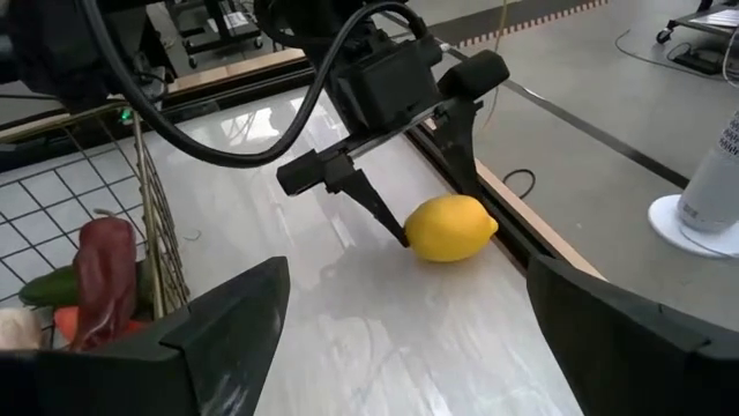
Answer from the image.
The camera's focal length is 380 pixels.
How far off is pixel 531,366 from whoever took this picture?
24.1 cm
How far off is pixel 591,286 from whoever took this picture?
8.4 cm
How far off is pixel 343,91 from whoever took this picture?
25.1 cm
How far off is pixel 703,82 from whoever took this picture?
201.1 cm
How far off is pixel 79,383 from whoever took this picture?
4.0 cm
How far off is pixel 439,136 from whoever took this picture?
30.5 cm
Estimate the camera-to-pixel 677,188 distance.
147.5 cm
